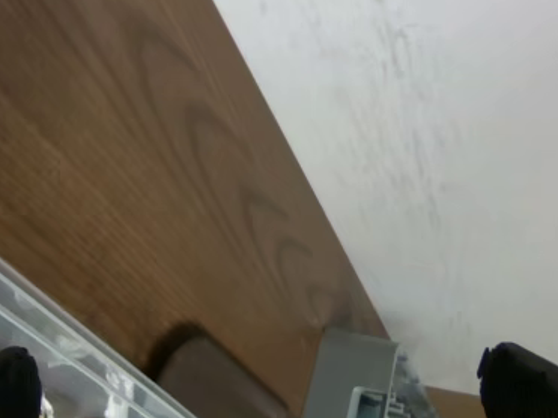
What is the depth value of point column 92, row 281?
Somewhere near 12.5 in.
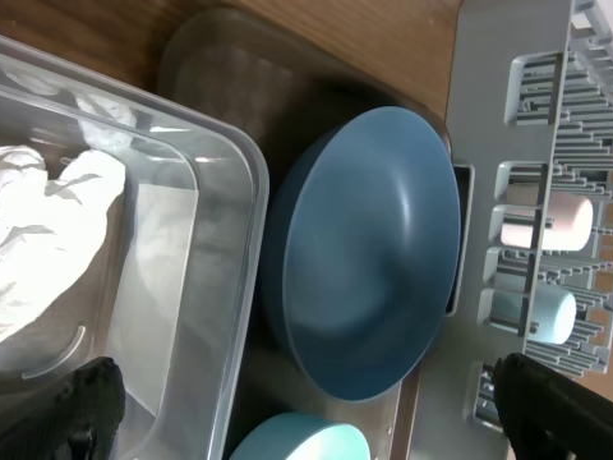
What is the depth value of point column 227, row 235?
Somewhere near 5.8 in.
